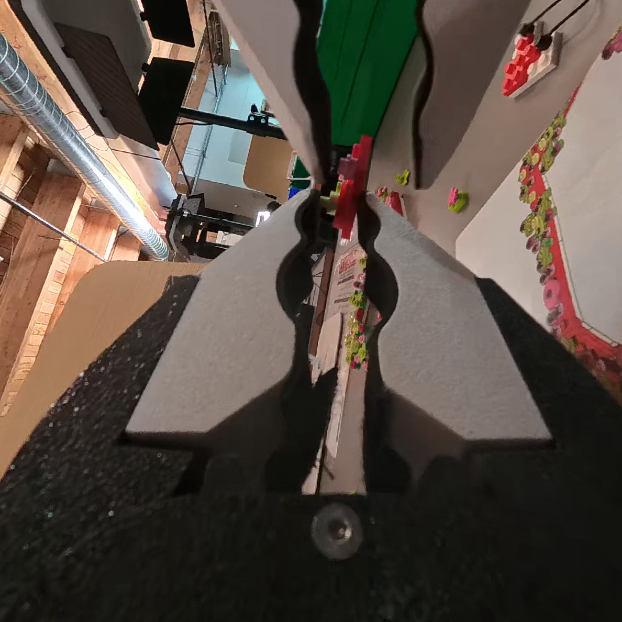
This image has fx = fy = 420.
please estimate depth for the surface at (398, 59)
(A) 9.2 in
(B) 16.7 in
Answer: (B)
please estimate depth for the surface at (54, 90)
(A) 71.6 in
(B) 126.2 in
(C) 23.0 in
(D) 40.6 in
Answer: (B)
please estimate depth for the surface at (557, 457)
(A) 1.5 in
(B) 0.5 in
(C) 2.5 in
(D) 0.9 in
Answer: (C)
